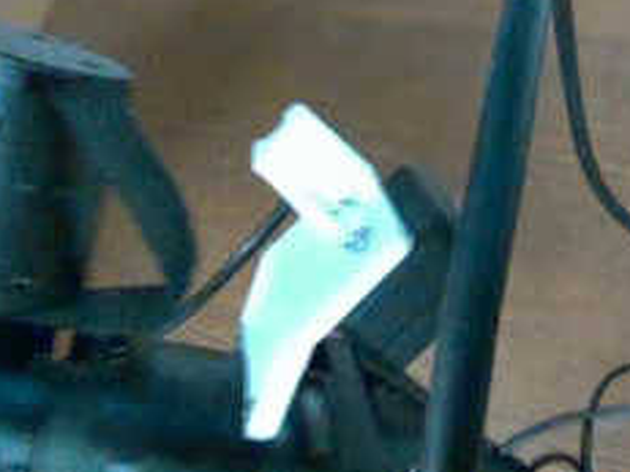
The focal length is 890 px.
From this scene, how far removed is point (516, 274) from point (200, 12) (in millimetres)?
410

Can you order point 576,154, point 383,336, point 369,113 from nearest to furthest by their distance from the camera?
point 383,336
point 576,154
point 369,113

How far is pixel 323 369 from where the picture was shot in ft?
0.863

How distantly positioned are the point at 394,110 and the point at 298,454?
1.344 ft

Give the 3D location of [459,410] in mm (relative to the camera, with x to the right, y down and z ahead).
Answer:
(13, 16, 79)

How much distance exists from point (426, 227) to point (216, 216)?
0.466 meters

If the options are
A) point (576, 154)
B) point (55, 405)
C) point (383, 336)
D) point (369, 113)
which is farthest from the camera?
point (369, 113)

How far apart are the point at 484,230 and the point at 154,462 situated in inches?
6.71

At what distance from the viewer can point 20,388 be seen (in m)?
0.228

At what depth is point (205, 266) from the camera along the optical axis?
66.9cm

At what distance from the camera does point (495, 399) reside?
0.486 metres

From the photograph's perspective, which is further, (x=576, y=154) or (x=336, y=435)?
(x=576, y=154)

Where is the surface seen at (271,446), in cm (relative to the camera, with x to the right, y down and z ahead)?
(-1.1, 5.7, 23.9)

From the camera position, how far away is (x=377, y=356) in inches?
10.59

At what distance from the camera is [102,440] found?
0.751ft

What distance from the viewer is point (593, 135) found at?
512mm

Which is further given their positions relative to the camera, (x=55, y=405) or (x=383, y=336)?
(x=383, y=336)

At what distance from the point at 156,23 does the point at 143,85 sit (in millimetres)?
63

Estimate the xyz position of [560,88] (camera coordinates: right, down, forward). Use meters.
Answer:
(0.150, -0.089, 0.534)

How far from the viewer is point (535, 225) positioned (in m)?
0.512

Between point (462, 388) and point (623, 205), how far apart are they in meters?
0.434

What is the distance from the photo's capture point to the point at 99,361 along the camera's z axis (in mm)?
244
